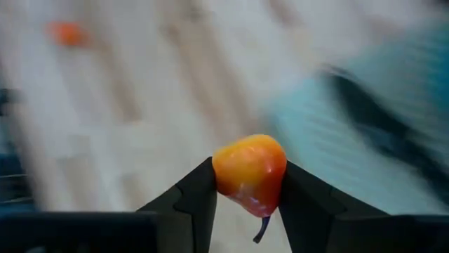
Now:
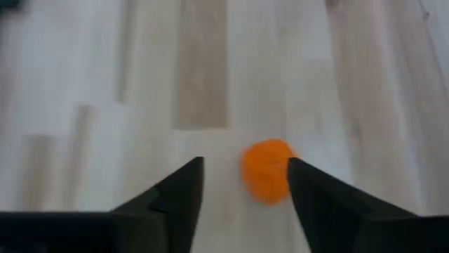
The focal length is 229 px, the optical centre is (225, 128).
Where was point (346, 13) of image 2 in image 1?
[185, 46]
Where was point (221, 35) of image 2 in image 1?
[132, 80]
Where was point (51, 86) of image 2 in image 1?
[62, 138]
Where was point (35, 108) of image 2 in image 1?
[61, 152]
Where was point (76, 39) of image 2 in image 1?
[62, 110]
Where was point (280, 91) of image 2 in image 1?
[168, 98]
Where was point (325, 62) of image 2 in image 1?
[183, 76]
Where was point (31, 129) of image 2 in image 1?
[64, 162]
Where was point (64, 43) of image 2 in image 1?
[57, 114]
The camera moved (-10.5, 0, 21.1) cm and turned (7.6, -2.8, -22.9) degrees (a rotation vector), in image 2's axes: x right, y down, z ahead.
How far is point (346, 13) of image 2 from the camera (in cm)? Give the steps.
Same point in image 1: (185, 46)
Lens distortion: small
With the camera's turn undone = (185, 46) rotated by (-7.6, 2.8, 22.9) degrees = (225, 72)
Parallax in x = 225 − 346 = -121 px
Pixels from centre = 225 − 225 = 0 px
Depth = (focal length × move right − pixels from centre × move ahead) ÷ parallax = (229 × (-10.5) − 0 × 21.1) ÷ (-121) = (-2404.5 − 0) ÷ (-121) = -2404.5 ÷ (-121) = 19.9 cm
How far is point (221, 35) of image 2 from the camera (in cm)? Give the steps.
Same point in image 1: (132, 80)
Lens distortion: small
With the camera's turn undone = (132, 80) rotated by (-7.6, 2.8, 22.9) degrees = (166, 82)
Parallax in x = 166 − 221 = -55 px
Pixels from centre = 166 − 225 = -59 px
Depth = (focal length × move right − pixels from centre × move ahead) ÷ parallax = (229 × (-10.5) − (-59) × 21.1) ÷ (-55) = (-2404.5 − (-1244.9)) ÷ (-55) = -1159.6 ÷ (-55) = 21.1 cm
